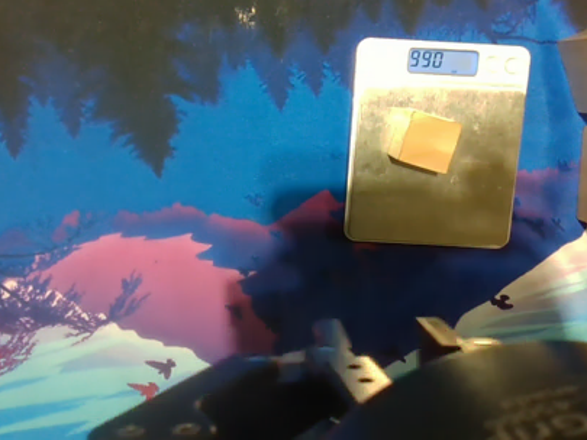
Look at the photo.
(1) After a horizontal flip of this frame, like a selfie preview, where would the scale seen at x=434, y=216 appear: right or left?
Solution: left
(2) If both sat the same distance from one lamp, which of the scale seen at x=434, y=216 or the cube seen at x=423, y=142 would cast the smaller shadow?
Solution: the cube
